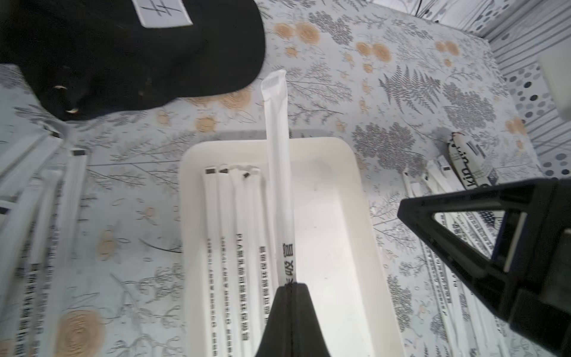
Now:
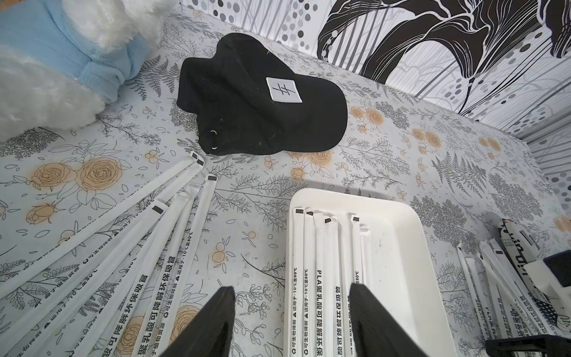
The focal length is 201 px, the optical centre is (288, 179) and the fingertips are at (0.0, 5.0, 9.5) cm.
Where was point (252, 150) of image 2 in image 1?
[133, 104]
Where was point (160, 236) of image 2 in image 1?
[9, 242]
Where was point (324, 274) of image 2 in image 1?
[245, 236]
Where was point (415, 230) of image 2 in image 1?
[348, 165]
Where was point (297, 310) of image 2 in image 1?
[215, 282]
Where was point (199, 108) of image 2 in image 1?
[12, 55]
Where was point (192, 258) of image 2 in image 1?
[68, 258]
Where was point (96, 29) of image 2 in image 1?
out of view
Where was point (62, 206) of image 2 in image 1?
out of view
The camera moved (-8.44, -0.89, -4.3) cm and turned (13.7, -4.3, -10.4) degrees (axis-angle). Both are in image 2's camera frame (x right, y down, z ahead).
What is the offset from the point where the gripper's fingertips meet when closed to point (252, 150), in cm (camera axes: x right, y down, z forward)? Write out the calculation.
In image 1: (133, 104)
Lens distortion: small
Without the rotation = (133, 104) rotated by (-13.7, 4.3, 10.4) degrees = (175, 135)
Parallax in x = 175 - 252 = -77 px
Pixels from centre = 175 - 288 = -113 px
Depth = (focal length · move right - pixels from centre · move ahead) / parallax = (201 · (-8.44) - (-113) · (-4.3)) / (-77) = (-1696.44 - 485.9) / (-77) = -2182.34 / (-77) = 28.3 cm
Right of the camera ≈ -5.0 cm
Down from the camera ≈ -3.8 cm
Offset = (right, down, depth) - fingertips = (-5.0, -3.8, 28.3) - (0.0, 5.0, 9.5) = (-5.0, -8.8, 18.8) cm
If I closed now, would that point be between the fingertips? no
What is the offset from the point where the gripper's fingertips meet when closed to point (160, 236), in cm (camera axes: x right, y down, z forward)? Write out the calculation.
In image 1: (9, 242)
Lens distortion: small
Without the rotation = (9, 242) rotated by (-13.7, 4.3, 10.4) degrees = (21, 239)
Parallax in x = 21 - 160 = -139 px
Pixels from centre = 21 - 288 = -267 px
Depth = (focal length · move right - pixels from centre · move ahead) / parallax = (201 · (-8.44) - (-267) · (-4.3)) / (-139) = (-1696.44 - 1148.1) / (-139) = -2844.54 / (-139) = 20.5 cm
Right of the camera ≈ -13.1 cm
Down from the camera ≈ 5.4 cm
Offset = (right, down, depth) - fingertips = (-13.1, 5.4, 20.5) - (0.0, 5.0, 9.5) = (-13.1, 0.4, 11.0) cm
If I closed now, would that point be between the fingertips? no
